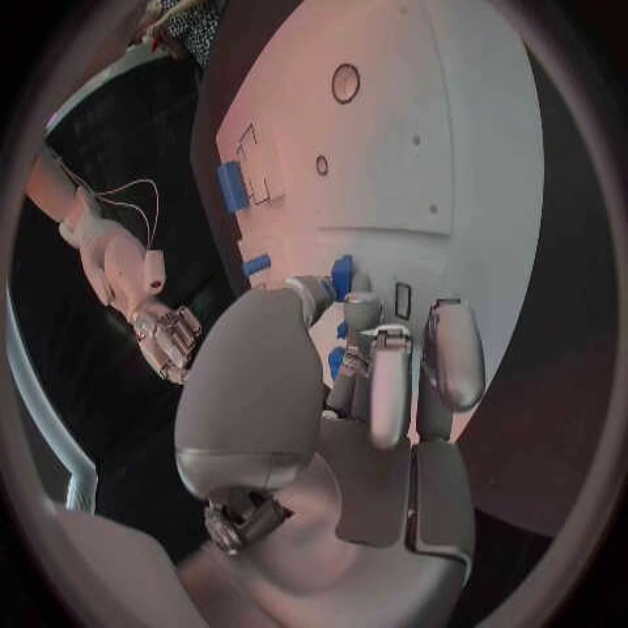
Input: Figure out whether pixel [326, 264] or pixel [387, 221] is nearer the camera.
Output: Pixel [387, 221].
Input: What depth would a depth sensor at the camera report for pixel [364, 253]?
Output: 0.129 m.
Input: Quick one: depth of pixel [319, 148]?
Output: 0.110 m.
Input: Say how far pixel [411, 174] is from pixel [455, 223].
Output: 0.032 m.
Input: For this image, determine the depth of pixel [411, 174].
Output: 0.078 m.
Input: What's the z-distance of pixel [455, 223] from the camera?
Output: 0.075 m.
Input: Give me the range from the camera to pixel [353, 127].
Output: 0.086 m.
